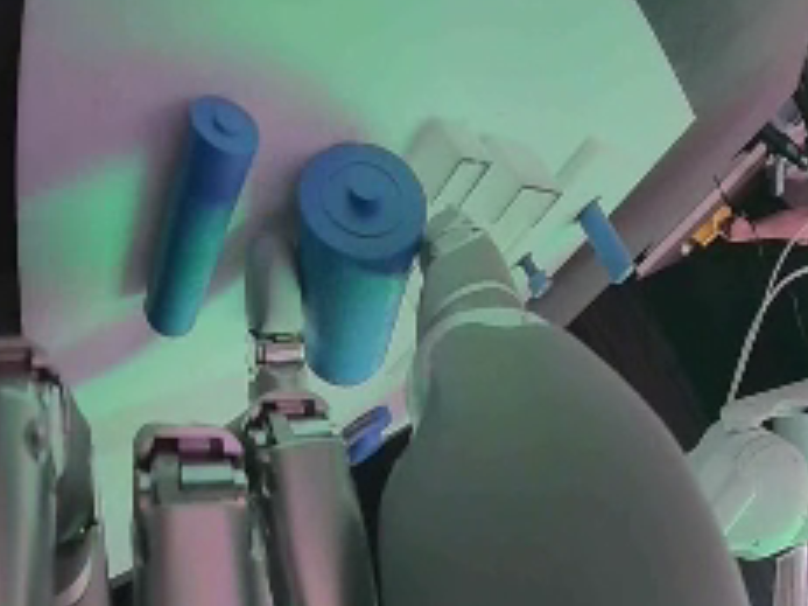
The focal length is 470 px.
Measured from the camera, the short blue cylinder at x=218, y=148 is 7.9 cm away.
